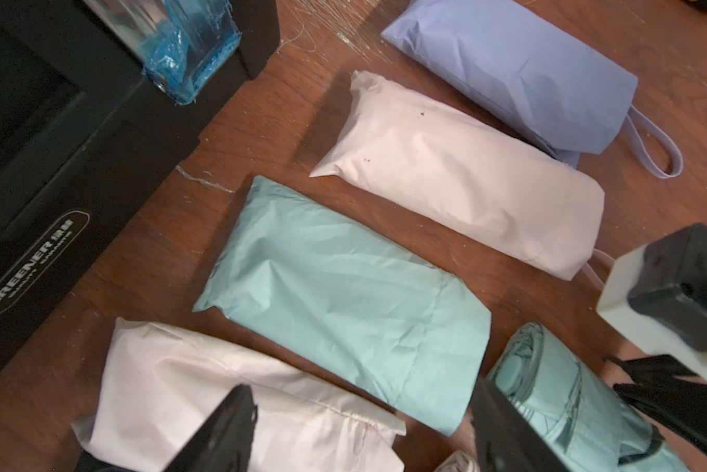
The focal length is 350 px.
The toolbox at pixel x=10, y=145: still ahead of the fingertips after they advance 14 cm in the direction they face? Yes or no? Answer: no
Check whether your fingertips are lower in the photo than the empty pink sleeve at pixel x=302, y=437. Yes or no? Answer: No.
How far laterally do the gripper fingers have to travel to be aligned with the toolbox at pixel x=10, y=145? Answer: Best guess: 0.129 m to the left.
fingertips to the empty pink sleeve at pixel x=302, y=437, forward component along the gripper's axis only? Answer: Estimated 0.051 m.
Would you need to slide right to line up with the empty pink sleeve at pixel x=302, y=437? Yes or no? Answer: no
